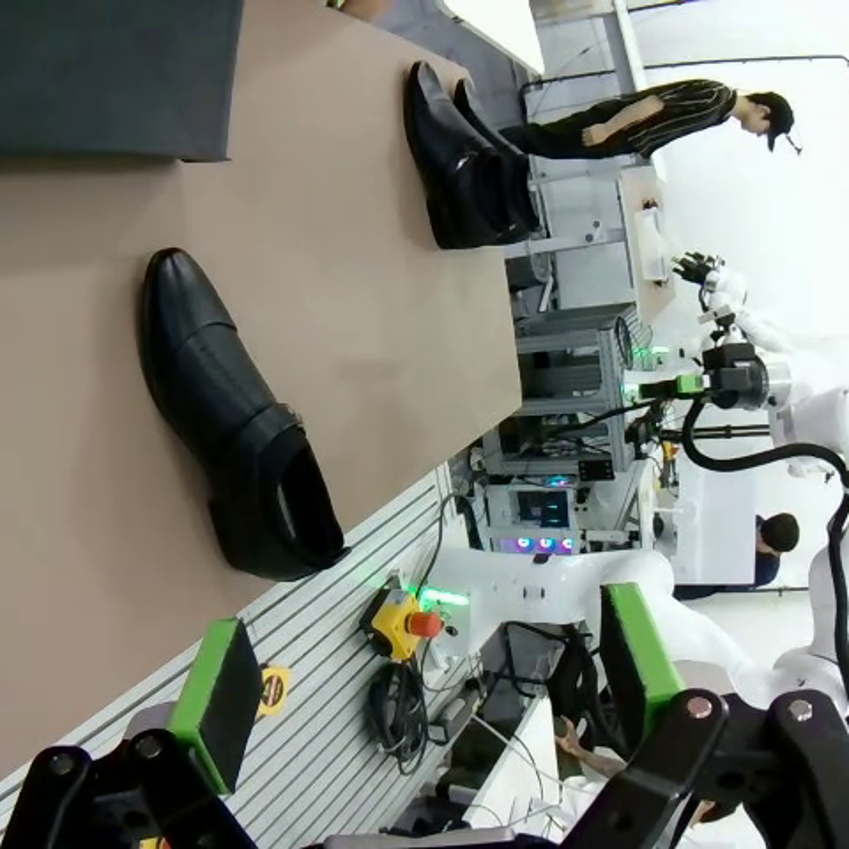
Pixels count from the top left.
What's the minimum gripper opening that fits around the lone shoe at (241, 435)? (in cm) 7.7 centimetres
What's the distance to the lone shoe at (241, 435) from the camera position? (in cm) 44.4 centimetres
